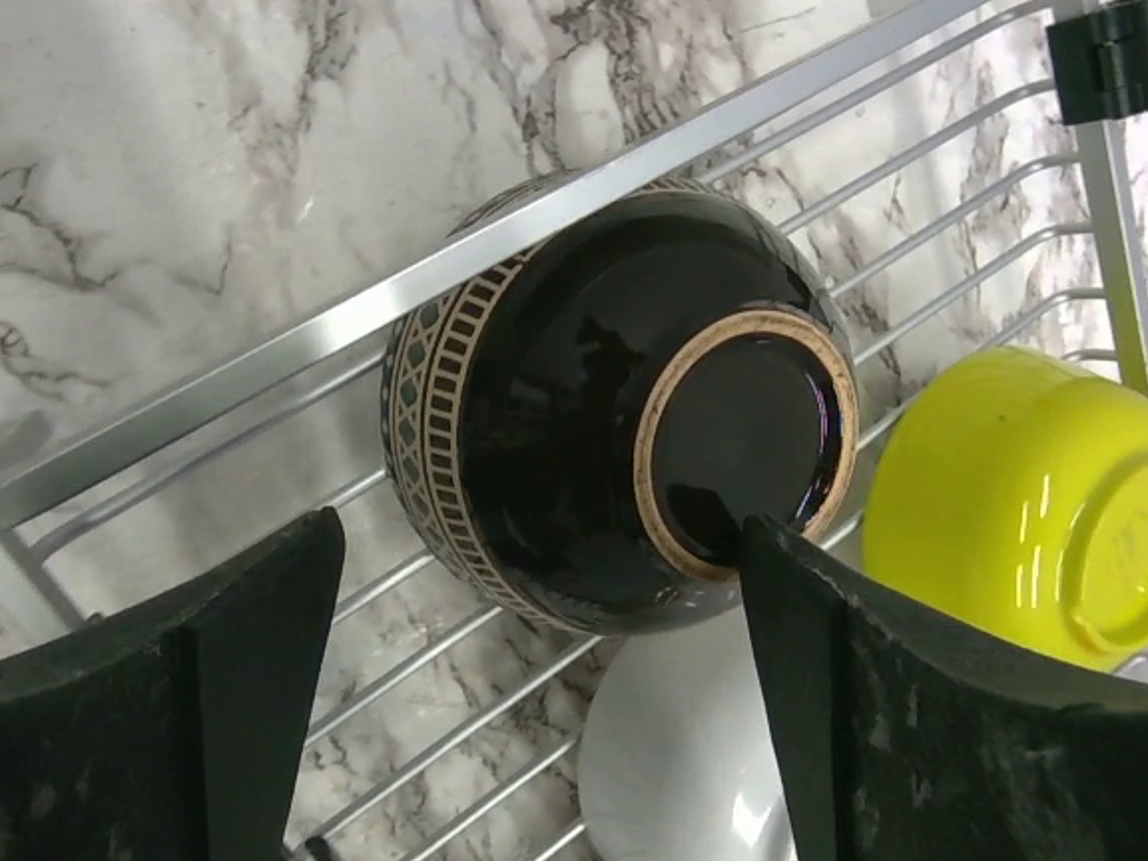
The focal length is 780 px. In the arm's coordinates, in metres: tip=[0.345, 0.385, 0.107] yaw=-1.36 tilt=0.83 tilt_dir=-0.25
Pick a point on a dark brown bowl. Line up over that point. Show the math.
Dark brown bowl: pixel (580, 425)
Going straight down, the gripper lands at: (537, 532)
Offset right in the picture ≈ 0.005 m
Offset up in the picture ≈ 0.022 m
Picture right, in the arm's axes = (cos(yaw), sin(yaw)) = (cos(-1.36), sin(-1.36)) = (0.209, -0.978)
Picture up, in the arm's axes = (-sin(yaw), cos(yaw)) = (0.978, 0.209)
Move = offset right * picture right + offset up * picture up = 0.005 * (0.209, -0.978) + 0.022 * (0.978, 0.209) = (0.023, 0.000) m
Goal = tip + move = (0.345, 0.385) + (0.023, 0.000) = (0.368, 0.385) m
Distance to move = sqrt(0.023^2 + 0.000^2) = 0.023 m
Lined up already (within 0.02 m)? 0.023 >= 0.02, so no
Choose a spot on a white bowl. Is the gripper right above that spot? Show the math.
White bowl: pixel (692, 786)
Going straight down, the gripper lands at: (537, 532)
Offset right in the picture ≈ 0.040 m
Offset up in the picture ≈ -0.069 m
Picture right, in the arm's axes = (cos(yaw), sin(yaw)) = (cos(-1.36), sin(-1.36)) = (0.209, -0.978)
Picture up, in the arm's axes = (-sin(yaw), cos(yaw)) = (0.978, 0.209)
Move = offset right * picture right + offset up * picture up = 0.040 * (0.209, -0.978) + (-0.069) * (0.978, 0.209) = (-0.059, -0.054) m
Goal = tip + move = (0.345, 0.385) + (-0.059, -0.054) = (0.286, 0.331) m
Distance to move = sqrt((-0.059)^2 + (-0.054)^2) = 0.080 m
Lined up (within 0.02 m)? 0.080 >= 0.02, so no
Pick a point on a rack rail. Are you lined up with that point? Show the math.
Rack rail: pixel (216, 385)
Going straight down, the gripper lands at: (537, 532)
Offset right in the picture ≈ -0.054 m
Offset up in the picture ≈ 0.032 m
Picture right, in the arm's axes = (cos(yaw), sin(yaw)) = (cos(-1.36), sin(-1.36)) = (0.209, -0.978)
Picture up, in the arm's axes = (-sin(yaw), cos(yaw)) = (0.978, 0.209)
Move = offset right * picture right + offset up * picture up = -0.054 * (0.209, -0.978) + 0.032 * (0.978, 0.209) = (0.020, 0.059) m
Goal = tip + move = (0.345, 0.385) + (0.020, 0.059) = (0.365, 0.444) m
Distance to move = sqrt(0.020^2 + 0.059^2) = 0.062 m
Lined up (within 0.02 m)? 0.062 >= 0.02, so no
